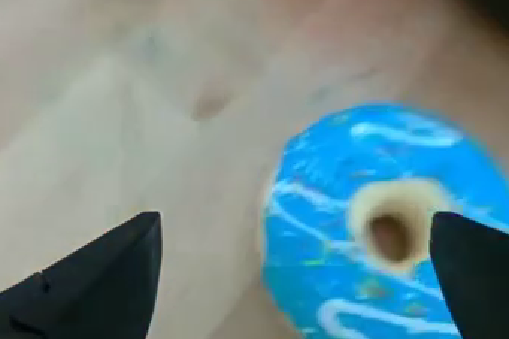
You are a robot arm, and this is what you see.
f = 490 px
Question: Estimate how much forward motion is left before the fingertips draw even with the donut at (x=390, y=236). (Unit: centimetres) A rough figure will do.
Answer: 3

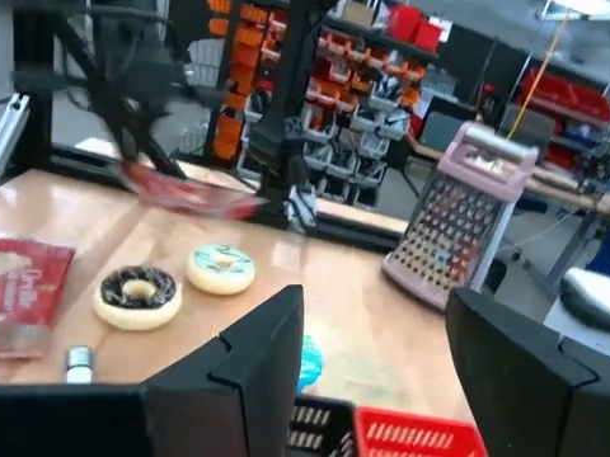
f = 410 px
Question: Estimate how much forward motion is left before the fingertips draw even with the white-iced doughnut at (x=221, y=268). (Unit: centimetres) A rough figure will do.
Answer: 35

